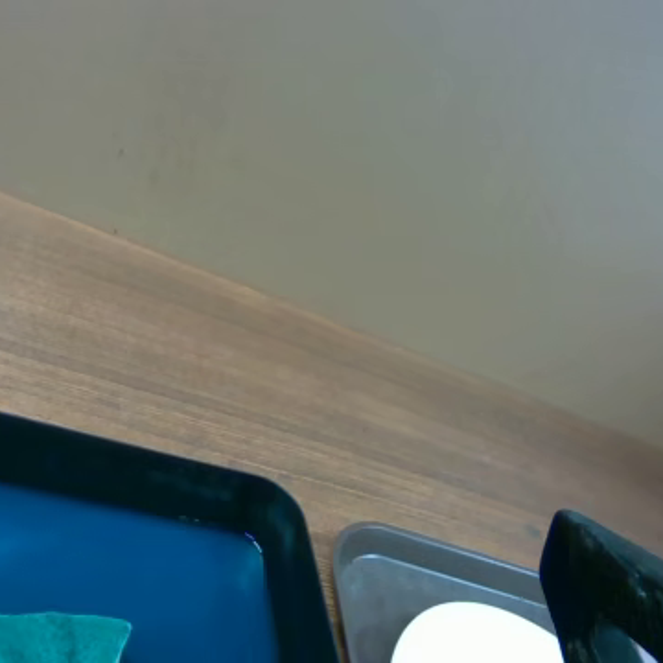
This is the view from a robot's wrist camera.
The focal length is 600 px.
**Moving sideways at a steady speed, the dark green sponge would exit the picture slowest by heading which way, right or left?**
Right.

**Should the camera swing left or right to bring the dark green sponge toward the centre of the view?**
Left.

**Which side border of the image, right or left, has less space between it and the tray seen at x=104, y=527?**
Left.

